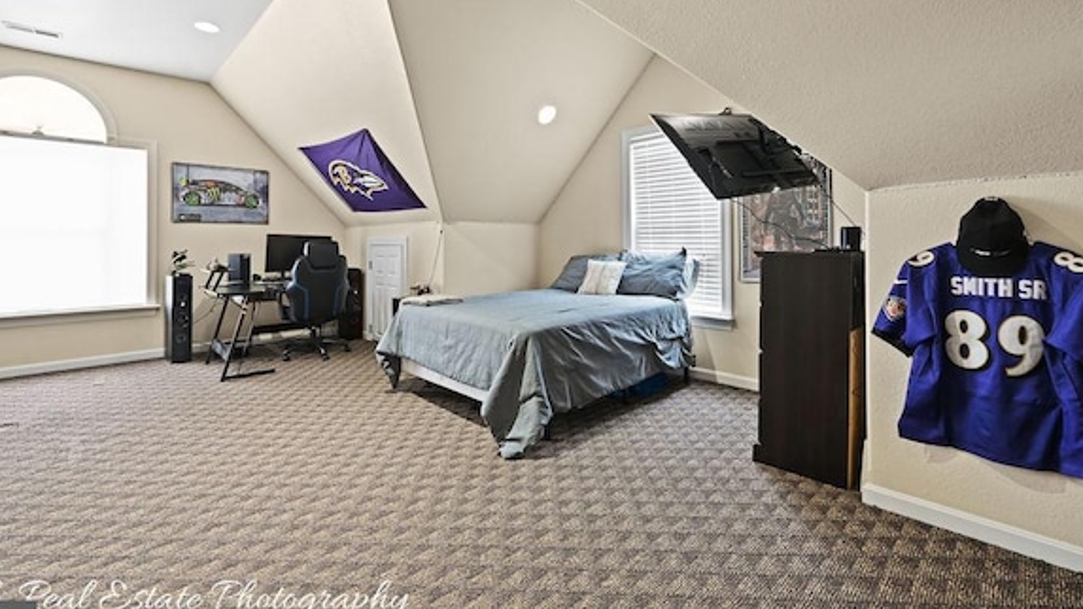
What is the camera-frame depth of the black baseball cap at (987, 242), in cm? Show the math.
Opposite edges: (991, 197), (991, 277)
Real size across the line of sight ~ 28.3 cm
Size in the image = 277 - 197 = 80 px
Focal length ~ 490 px
Distance from the camera = focal length * real size / size in the image = 490 * 28.3 / 80 = 173.3 cm
